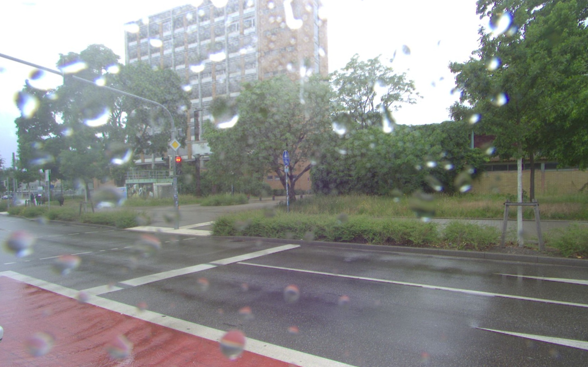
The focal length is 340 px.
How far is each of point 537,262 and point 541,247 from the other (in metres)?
0.75

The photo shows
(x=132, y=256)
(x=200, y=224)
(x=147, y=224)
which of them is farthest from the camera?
(x=147, y=224)

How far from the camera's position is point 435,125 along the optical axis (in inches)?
1011

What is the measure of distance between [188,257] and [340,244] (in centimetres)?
411

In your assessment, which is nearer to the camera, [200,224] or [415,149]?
[200,224]

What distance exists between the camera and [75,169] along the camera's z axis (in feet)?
66.6

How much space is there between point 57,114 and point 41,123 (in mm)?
2240

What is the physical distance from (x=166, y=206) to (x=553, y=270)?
2927 centimetres

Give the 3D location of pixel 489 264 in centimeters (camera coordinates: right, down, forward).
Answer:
(419, 167, 707)

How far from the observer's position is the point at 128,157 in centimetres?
4294

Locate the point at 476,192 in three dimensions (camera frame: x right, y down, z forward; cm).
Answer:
(1384, 64, 2524)

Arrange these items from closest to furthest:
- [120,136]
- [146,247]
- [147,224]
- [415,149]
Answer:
[146,247]
[147,224]
[415,149]
[120,136]

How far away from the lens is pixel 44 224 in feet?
64.2

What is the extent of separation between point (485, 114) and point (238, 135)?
14.6 metres

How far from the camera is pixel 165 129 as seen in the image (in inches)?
1805

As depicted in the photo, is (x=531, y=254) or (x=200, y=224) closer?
(x=531, y=254)

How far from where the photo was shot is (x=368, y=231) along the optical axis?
9.64m

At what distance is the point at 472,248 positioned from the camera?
27.2 feet

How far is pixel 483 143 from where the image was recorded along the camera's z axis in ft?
151

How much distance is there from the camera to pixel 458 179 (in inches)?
1012

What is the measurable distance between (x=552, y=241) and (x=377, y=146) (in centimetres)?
1525

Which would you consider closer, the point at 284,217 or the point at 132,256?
the point at 132,256

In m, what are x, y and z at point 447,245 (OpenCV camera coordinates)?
(4.07, 1.57, 8.81)
